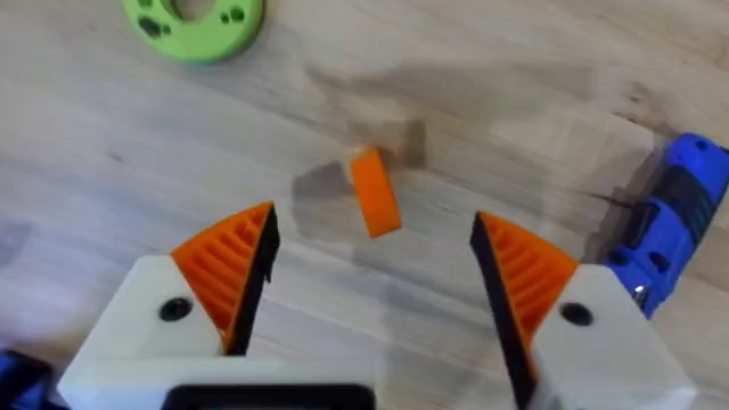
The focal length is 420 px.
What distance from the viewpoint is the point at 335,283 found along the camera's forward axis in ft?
1.115

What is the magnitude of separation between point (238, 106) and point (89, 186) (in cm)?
13.3

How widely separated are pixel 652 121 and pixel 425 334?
241 mm

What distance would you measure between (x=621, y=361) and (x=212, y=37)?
283 mm

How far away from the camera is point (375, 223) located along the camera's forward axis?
0.783 feet

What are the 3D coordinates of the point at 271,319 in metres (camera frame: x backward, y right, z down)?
(-0.348, -0.082, 0.101)

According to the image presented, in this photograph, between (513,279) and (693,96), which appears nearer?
(513,279)

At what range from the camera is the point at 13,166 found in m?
0.316

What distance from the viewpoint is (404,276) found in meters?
0.339

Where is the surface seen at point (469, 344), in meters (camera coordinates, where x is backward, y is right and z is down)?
(-0.355, 0.085, 0.124)

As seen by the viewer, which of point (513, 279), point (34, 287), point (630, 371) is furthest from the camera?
point (34, 287)

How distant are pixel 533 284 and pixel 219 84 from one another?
25.8 cm

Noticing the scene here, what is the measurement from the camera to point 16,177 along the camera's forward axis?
31.8cm

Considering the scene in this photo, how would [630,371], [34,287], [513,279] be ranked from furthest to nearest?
[34,287]
[513,279]
[630,371]

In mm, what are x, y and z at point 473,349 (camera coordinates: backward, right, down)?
(-356, 89, 129)

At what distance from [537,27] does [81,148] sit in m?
0.346

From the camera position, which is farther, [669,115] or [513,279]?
[669,115]

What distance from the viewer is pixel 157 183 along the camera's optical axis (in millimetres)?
319

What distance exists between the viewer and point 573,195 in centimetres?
32.3

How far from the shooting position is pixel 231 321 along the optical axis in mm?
119

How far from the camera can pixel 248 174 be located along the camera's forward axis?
0.318 metres

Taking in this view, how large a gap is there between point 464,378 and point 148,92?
1.128 feet

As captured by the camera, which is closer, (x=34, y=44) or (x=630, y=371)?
(x=630, y=371)
